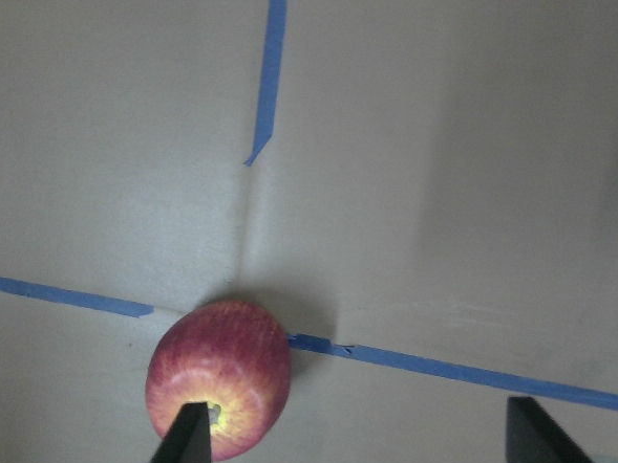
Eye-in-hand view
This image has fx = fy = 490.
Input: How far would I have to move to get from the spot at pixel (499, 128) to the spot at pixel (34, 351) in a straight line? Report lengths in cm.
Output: 31.6cm
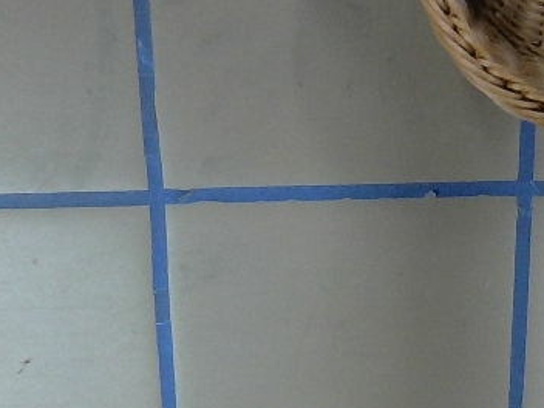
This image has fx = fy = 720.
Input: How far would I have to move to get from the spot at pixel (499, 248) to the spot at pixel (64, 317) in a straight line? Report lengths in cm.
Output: 28.9cm
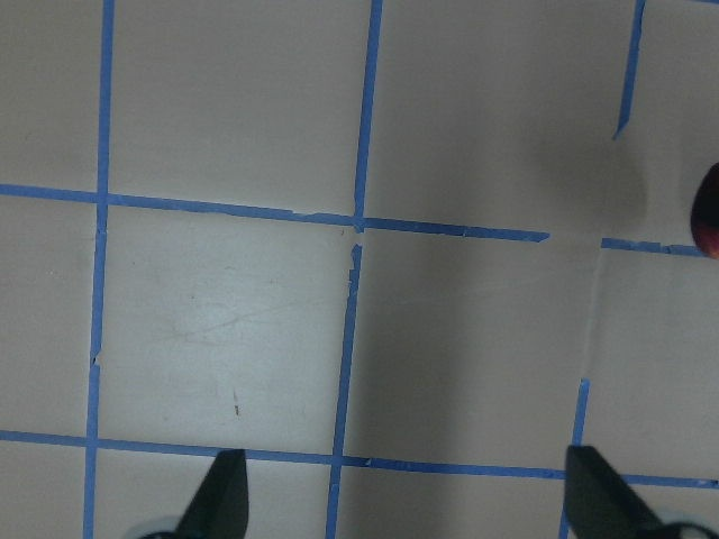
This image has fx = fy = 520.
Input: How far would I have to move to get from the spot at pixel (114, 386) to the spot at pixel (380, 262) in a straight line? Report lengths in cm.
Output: 28.4cm
